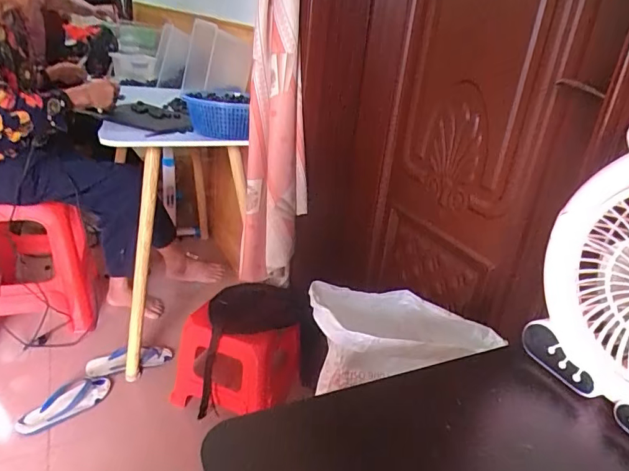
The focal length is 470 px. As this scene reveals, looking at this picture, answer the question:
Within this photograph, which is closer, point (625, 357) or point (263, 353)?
point (625, 357)

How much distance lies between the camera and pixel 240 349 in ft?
4.042

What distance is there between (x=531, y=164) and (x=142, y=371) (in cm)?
128.0

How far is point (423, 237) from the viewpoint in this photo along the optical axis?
1.171 m

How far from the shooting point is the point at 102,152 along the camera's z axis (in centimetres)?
168.7

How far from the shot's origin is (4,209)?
1.499 metres

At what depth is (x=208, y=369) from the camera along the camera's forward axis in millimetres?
1302

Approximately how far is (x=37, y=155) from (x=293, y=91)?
78.3 centimetres

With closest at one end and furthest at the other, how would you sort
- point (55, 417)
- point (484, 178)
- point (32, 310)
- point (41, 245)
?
point (484, 178) < point (55, 417) < point (32, 310) < point (41, 245)

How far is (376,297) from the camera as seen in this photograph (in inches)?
34.75

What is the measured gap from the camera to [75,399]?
134.5 cm

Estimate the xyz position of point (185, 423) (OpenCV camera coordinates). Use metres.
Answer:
(-0.384, 0.561, 1.412)

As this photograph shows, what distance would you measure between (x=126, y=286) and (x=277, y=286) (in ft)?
2.203

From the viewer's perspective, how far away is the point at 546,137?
2.721 ft

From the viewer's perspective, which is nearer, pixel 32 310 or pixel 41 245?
pixel 32 310

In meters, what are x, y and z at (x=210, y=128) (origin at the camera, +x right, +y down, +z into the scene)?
(-0.317, -0.329, 1.448)

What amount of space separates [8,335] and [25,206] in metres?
0.429

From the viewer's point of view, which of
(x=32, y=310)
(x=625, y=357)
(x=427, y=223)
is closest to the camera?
(x=625, y=357)

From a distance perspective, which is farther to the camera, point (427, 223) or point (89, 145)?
point (89, 145)

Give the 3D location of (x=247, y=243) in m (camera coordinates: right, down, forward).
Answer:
(-0.207, 0.024, 1.478)

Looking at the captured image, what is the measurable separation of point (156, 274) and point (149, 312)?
16.4 cm

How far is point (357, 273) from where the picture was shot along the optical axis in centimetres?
158.2

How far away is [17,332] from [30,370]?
13.9cm
